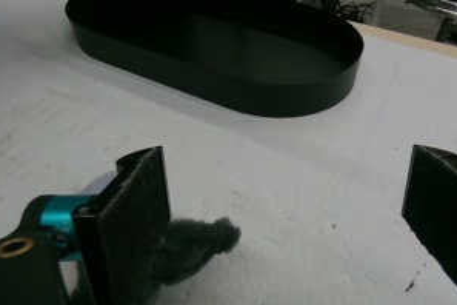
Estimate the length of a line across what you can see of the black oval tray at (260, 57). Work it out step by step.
True size: about 23.8 cm
Opposite edges: (97, 58), (359, 58)
Size in pixels = 359 - 97 = 262 px
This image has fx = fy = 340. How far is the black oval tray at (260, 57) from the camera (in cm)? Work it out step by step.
Depth = focal length * true size / size in pixels = 340 * 23.8 / 262 = 30.9 cm
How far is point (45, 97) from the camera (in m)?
0.27
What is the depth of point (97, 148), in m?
0.23
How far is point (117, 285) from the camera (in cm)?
7.6
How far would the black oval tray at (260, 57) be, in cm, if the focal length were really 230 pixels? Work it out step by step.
Depth = focal length * true size / size in pixels = 230 * 23.8 / 262 = 20.9 cm
